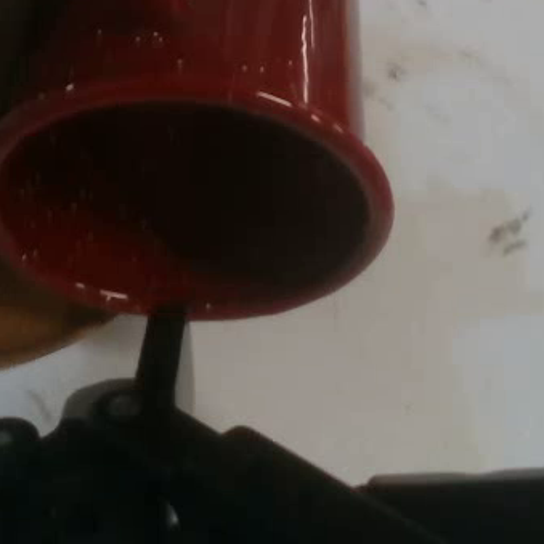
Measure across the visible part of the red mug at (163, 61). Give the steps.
Actual size ≈ 7.5 cm
Opposite edges: (45, 21), (360, 129)
Size in pixels = √((360 − 45)² + (129 − 21)²) = 333 px
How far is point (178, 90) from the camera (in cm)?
19.5
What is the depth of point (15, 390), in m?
0.285
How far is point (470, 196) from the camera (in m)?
0.381
